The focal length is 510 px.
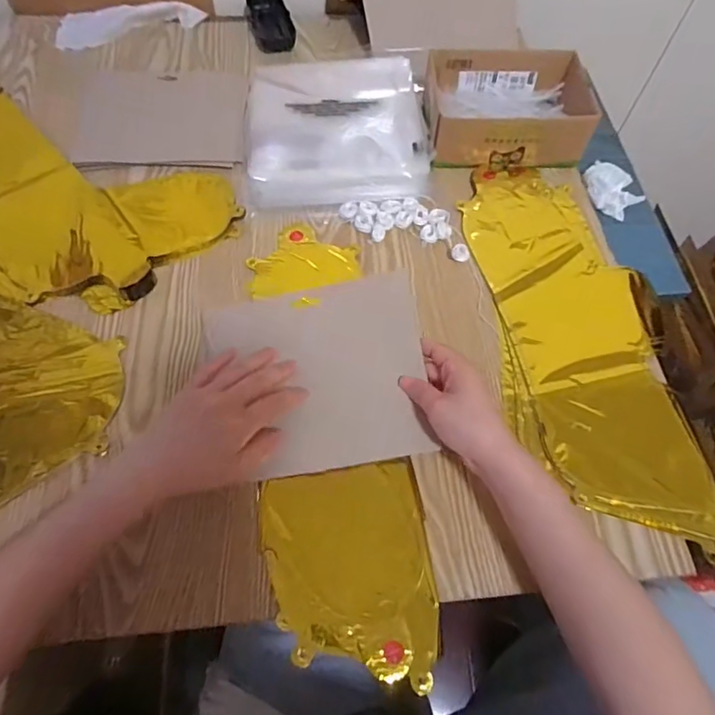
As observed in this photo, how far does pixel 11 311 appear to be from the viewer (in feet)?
1.67

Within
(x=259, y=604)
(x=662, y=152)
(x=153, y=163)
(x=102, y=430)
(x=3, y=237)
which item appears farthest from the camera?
(x=662, y=152)

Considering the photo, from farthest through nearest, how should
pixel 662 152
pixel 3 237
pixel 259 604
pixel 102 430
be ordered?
pixel 662 152 > pixel 3 237 > pixel 102 430 > pixel 259 604

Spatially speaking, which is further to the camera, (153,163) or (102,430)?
(153,163)

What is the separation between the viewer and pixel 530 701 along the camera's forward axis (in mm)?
455

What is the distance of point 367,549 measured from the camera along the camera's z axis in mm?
412

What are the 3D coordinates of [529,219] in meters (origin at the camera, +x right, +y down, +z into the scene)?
(0.197, -0.159, 0.580)

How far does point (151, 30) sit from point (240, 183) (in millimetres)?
336

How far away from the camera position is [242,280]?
21.13 inches

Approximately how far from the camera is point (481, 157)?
1.970ft

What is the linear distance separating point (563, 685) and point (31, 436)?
20.26 inches

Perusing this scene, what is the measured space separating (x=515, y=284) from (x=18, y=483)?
1.655 feet

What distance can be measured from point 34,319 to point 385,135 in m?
0.44

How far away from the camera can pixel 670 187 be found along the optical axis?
55.14 inches

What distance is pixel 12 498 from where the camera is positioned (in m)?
0.43

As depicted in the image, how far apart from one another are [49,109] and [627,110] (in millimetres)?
953

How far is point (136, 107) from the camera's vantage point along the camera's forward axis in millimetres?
646

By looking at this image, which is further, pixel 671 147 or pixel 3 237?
pixel 671 147

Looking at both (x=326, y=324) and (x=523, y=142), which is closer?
(x=326, y=324)

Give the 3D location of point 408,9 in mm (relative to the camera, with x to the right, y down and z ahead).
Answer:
(77, -519, 753)

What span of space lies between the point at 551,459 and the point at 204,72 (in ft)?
2.17

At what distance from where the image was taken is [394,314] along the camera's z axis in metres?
0.46

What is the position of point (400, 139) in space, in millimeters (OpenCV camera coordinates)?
(52, -265, 614)
